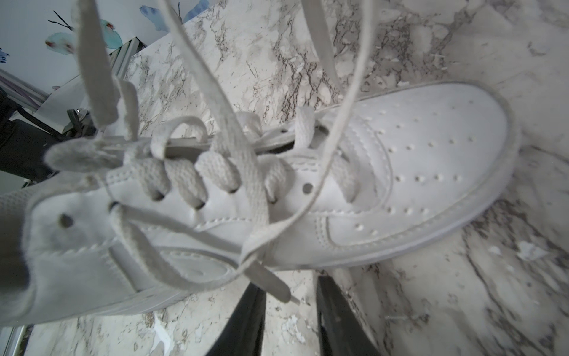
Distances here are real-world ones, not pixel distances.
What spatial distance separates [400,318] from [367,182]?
3.24 inches

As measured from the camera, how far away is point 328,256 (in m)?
0.08

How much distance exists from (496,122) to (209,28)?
39.1 cm

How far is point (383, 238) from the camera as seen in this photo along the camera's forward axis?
7.4 centimetres

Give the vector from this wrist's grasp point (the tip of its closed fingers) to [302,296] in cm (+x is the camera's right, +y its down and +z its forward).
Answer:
(1.0, 1.9, 2.9)

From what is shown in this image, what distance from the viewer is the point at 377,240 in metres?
0.07

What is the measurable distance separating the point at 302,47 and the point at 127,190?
0.22 meters

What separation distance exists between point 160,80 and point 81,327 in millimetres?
305

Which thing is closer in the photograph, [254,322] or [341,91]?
[254,322]

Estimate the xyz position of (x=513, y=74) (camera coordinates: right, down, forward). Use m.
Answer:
(0.152, -0.063, 0.133)

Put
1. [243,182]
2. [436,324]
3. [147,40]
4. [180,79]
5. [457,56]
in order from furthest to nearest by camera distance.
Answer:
[147,40], [180,79], [457,56], [436,324], [243,182]

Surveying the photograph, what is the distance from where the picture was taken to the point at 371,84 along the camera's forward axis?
6.71 inches

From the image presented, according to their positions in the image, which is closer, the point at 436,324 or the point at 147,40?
the point at 436,324

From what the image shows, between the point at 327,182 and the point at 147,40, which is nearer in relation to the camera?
the point at 327,182

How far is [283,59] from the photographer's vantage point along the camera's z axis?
0.23m

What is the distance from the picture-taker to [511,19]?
149 mm

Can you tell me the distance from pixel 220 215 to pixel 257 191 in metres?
0.02

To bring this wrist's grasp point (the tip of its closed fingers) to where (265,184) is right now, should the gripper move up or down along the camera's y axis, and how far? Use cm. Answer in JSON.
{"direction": "up", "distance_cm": 4.8}

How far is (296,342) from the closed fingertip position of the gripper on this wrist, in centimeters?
4.4

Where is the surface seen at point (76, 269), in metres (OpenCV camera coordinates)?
(-0.072, 0.030, 0.068)

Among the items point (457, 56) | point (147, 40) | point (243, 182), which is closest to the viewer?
point (243, 182)

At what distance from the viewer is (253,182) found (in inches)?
2.40

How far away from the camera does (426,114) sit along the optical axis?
8.2cm

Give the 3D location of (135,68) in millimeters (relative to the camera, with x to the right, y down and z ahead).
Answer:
(-285, -192, 378)

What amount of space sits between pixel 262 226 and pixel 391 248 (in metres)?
0.05

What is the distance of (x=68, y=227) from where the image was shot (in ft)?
0.20

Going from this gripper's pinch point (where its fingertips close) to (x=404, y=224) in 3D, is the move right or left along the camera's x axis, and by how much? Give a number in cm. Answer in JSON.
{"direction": "right", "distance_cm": 4.2}
